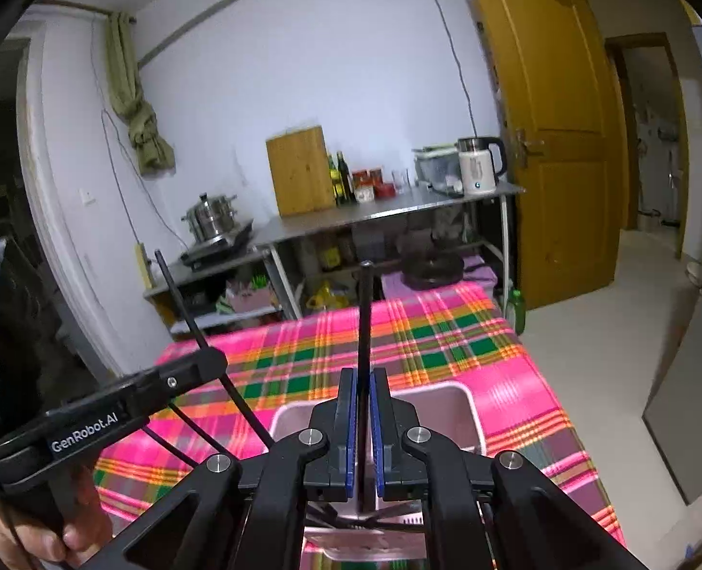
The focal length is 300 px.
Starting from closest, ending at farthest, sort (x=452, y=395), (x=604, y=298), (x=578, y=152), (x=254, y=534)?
1. (x=254, y=534)
2. (x=452, y=395)
3. (x=578, y=152)
4. (x=604, y=298)

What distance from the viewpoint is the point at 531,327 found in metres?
1.353

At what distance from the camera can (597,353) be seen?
3.440ft

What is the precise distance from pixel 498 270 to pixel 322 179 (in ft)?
3.269

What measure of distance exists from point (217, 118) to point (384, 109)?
0.915 metres

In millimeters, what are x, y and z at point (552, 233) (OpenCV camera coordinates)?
(1026, -283, 1253)

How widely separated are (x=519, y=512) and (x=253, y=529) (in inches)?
2.31

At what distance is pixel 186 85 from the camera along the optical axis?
1228mm

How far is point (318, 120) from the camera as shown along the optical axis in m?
1.388

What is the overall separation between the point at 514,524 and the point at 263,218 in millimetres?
1722

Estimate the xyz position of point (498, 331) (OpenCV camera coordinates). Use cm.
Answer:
(23.4, 7.2, 42.6)

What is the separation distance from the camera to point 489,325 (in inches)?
17.69

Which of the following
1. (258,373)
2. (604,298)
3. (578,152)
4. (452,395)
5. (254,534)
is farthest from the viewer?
(604,298)

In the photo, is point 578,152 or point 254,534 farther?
point 578,152

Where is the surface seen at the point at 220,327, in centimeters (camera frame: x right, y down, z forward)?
(-70.3, 22.2, 147.8)

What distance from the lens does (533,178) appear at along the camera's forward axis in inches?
44.60

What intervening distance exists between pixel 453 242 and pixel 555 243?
568 millimetres

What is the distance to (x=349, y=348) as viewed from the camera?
494 mm

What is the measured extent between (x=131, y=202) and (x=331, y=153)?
3.649 feet

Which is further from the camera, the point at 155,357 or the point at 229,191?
the point at 229,191

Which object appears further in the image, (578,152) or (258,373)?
(578,152)

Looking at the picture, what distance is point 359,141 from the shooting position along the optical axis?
1438 millimetres

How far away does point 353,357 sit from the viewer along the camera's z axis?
46.9cm
